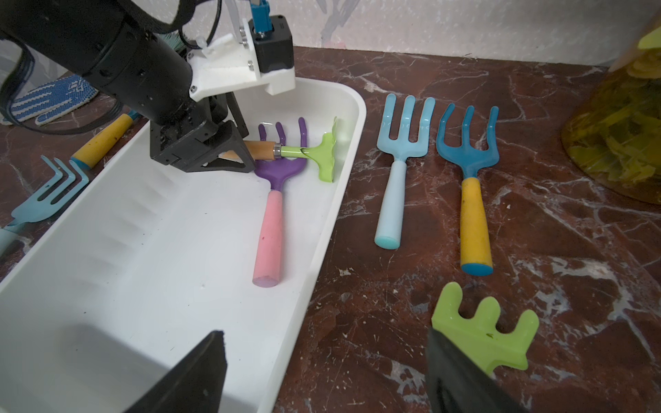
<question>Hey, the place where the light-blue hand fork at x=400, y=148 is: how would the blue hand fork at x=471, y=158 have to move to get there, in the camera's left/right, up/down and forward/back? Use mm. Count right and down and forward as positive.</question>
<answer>(-81, -16, +19)</answer>
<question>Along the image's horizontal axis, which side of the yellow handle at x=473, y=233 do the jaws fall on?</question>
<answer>left</answer>
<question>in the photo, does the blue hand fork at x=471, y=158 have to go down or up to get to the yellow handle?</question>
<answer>down</answer>
